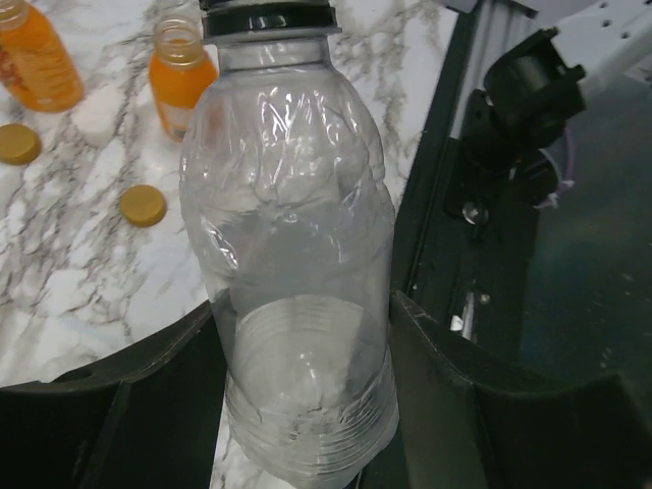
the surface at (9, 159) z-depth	365 mm
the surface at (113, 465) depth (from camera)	65 mm
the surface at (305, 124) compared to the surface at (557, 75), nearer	the surface at (305, 124)
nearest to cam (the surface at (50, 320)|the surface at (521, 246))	the surface at (50, 320)
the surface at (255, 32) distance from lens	68 mm
